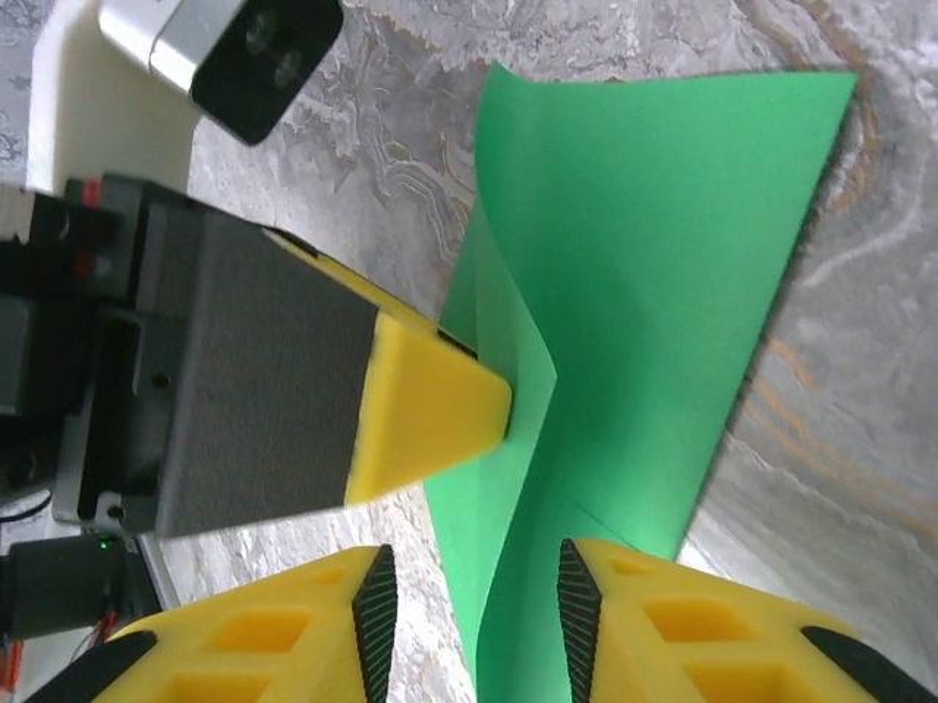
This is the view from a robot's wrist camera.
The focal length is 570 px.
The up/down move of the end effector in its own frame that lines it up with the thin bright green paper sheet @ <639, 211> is 4.5 centimeters up.
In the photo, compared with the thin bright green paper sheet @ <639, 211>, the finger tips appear lower.
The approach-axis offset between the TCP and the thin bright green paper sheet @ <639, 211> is 6.3 centimeters.
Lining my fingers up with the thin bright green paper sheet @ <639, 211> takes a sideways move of 3.8 centimeters to the right.
